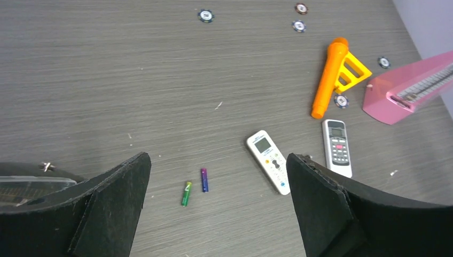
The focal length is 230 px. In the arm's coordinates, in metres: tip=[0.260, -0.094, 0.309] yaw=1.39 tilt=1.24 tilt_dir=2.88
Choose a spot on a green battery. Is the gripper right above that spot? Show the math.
Green battery: at (186, 193)
Going straight down, the gripper lands at: (186, 194)
Gap right in the image ≈ -0.001 m
Gap up in the image ≈ 0.003 m
Image right, in the arm's axes = (cos(yaw), sin(yaw)) = (cos(1.39), sin(1.39)) = (0.180, 0.984)
Image up, in the arm's axes = (-sin(yaw), cos(yaw)) = (-0.984, 0.180)
Move = gap right * image right + gap up * image up = -0.001 * (0.180, 0.984) + 0.003 * (-0.984, 0.180) = (-0.003, 0.000) m
Goal = tip + move = (0.260, -0.094) + (-0.003, 0.000) = (0.257, -0.094) m
Distance to move = sqrt((-0.003)^2 + 0.000^2) = 0.003 m
Lined up (within 0.02 m)? 0.003 < 0.02, so yes
